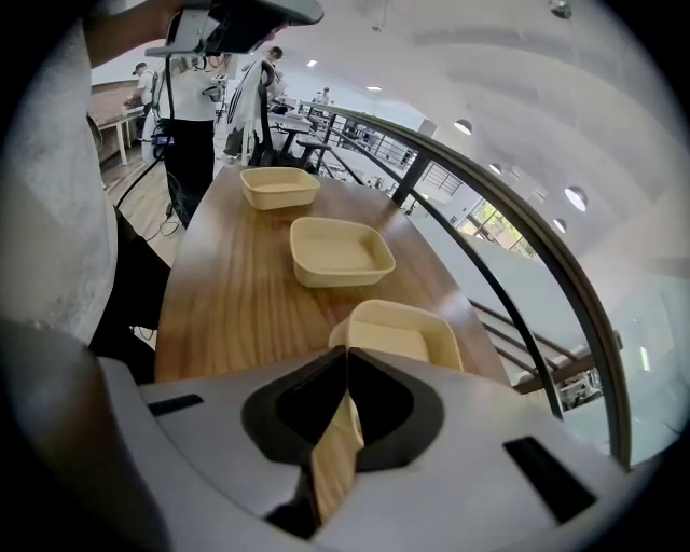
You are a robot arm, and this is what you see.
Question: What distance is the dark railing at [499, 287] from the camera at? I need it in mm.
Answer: roughly 399 millimeters

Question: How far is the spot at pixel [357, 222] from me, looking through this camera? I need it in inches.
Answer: roughly 15.3 inches

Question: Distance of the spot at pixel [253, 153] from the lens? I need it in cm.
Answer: roughly 91.5 centimeters

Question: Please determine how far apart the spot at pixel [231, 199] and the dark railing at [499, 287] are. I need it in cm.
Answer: roughly 75.0 centimeters

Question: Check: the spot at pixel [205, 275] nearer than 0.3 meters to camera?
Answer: yes

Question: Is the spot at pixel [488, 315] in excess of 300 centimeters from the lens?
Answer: no

